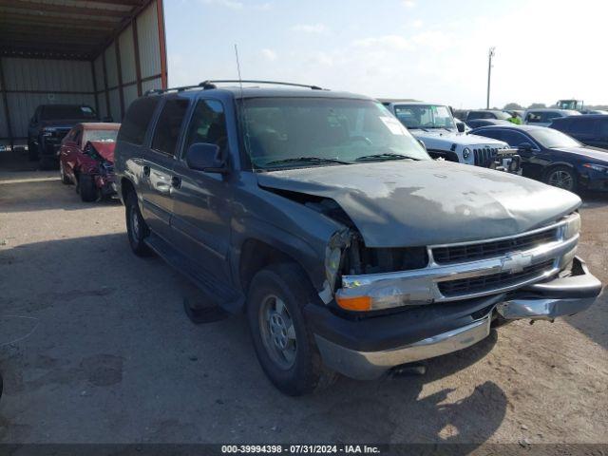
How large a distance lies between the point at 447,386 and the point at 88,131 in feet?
33.1

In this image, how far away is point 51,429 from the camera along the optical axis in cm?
291

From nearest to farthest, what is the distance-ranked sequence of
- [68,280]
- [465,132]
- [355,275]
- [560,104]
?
[355,275] → [68,280] → [465,132] → [560,104]

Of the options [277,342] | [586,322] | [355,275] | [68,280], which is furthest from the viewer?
[68,280]

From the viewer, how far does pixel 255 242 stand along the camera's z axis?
11.1 ft

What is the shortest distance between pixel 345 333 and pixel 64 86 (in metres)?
28.4

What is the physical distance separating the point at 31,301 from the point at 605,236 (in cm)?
761

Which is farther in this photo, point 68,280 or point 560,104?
point 560,104

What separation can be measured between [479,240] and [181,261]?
291 centimetres

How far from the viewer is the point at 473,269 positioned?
2686 millimetres

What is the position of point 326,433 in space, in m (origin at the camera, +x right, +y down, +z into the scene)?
(0.13, 1.21, 2.88)

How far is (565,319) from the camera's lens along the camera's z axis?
4383 millimetres

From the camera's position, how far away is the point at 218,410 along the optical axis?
3102 mm

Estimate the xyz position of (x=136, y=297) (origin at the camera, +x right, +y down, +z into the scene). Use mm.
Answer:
(-1698, 707, 4965)

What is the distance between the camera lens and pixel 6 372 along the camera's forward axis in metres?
3.55

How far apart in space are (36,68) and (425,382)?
28.3 metres

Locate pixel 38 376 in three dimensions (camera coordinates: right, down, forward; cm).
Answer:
(-190, 106, 350)

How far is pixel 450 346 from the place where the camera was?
266 cm

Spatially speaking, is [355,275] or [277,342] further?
[277,342]

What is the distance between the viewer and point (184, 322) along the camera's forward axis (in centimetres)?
439

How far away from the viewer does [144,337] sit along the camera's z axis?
13.4ft

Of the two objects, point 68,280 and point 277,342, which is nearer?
point 277,342

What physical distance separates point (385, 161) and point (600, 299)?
274 centimetres
